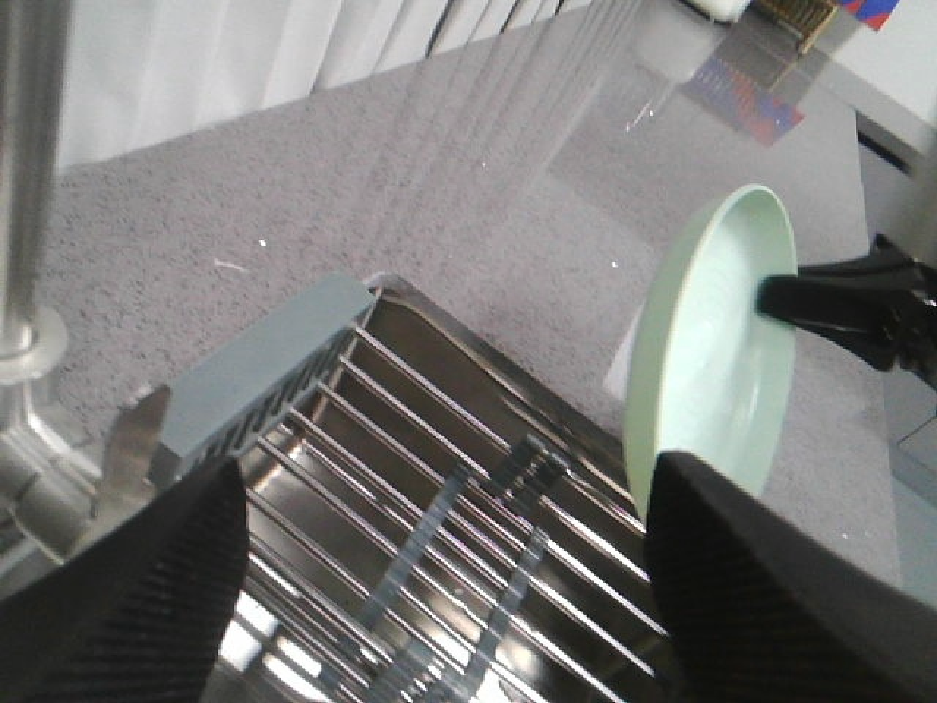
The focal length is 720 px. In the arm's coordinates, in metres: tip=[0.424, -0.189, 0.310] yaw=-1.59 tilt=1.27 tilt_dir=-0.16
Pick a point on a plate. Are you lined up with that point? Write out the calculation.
Plate: at (710, 369)
Spot straight below the gripper: below the picture
Error right in the picture ≈ 0.198 m
Error up in the picture ≈ 0.201 m
Picture right, in the arm's axes = (cos(yaw), sin(yaw)) = (cos(-1.59), sin(-1.59)) = (-0.019, -1.000)
Picture up, in the arm's axes = (-sin(yaw), cos(yaw)) = (1.000, -0.019)
Move = error right × picture right + error up × picture up = 0.198 × (-0.019, -1.000) + 0.201 × (1.000, -0.019) = (0.197, -0.202) m
New position = tip + move = (0.424, -0.189) + (0.197, -0.202) = (0.621, -0.391) m
Distance to move = √(0.197² + (-0.202)²) = 0.282 m
Lined up (within 0.02 m)? 0.282 ≥ 0.02, so no
